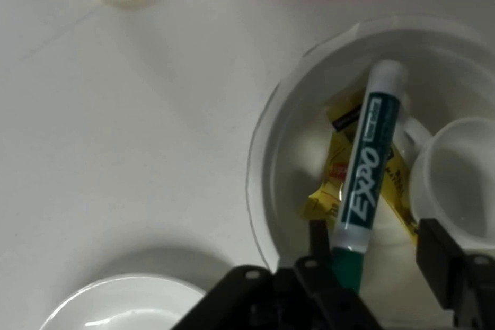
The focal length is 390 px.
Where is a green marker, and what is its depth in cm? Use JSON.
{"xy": [367, 178], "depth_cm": 16.3}
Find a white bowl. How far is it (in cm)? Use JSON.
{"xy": [259, 159], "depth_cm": 17.2}
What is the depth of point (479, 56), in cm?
18.0
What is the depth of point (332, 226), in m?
0.195
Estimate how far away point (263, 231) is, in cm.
16.4
